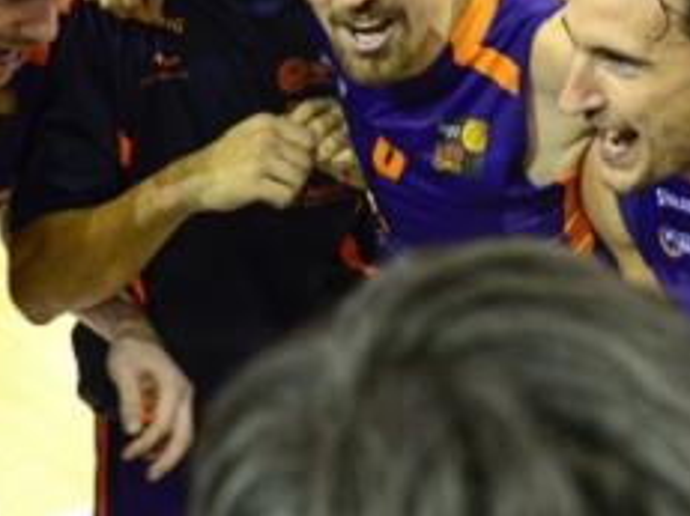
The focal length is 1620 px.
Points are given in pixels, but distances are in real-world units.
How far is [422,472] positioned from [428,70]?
88.6 inches

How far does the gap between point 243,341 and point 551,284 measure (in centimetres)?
257

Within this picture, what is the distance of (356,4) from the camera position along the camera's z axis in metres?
3.00

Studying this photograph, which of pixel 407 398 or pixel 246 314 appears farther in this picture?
pixel 246 314

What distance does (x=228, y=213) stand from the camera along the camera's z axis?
3.44 metres

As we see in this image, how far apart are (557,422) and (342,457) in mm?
123

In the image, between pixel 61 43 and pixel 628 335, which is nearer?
pixel 628 335

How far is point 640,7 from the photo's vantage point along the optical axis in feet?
8.68

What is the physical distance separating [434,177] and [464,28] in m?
0.29

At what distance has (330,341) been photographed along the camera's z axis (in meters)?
1.00

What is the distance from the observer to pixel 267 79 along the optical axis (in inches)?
133

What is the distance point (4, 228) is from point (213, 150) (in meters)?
0.61

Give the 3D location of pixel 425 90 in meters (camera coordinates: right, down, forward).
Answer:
(0.15, -0.32, 3.12)

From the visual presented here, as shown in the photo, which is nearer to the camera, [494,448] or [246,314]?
[494,448]

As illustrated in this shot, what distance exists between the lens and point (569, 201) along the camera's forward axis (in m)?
3.05

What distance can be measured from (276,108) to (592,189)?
2.57 feet

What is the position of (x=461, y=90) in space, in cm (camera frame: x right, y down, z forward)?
(22, -32, 310)

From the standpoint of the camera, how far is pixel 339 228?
3.55 metres

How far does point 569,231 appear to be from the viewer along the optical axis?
3050mm

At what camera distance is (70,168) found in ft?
10.9

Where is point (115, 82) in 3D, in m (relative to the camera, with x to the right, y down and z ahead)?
(-0.48, -0.37, 3.34)
